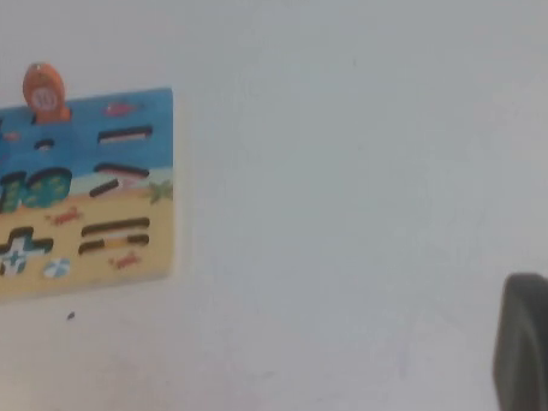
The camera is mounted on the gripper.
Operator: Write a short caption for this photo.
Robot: Beach-themed puzzle board on a white surface
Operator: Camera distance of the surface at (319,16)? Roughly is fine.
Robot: 57 cm
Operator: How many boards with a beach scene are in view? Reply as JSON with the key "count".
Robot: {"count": 1}
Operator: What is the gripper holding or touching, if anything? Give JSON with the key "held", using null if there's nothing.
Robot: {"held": null}
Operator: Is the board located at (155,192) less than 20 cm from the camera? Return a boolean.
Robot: false
